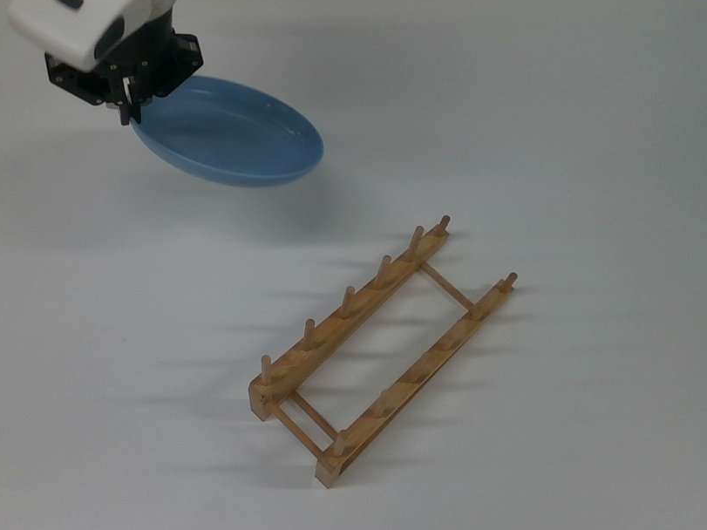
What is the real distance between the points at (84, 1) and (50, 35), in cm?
3.2
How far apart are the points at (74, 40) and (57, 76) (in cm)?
13.3
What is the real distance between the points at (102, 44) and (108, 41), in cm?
0.6
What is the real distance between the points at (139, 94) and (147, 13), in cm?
14.9
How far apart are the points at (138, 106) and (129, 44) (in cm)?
12.5
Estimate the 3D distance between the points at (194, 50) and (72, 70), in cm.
10.1
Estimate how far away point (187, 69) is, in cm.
66.0
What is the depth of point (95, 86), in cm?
66.8
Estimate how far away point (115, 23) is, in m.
0.514
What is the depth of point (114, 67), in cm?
62.2
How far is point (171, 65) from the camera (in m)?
0.669
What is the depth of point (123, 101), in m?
0.680
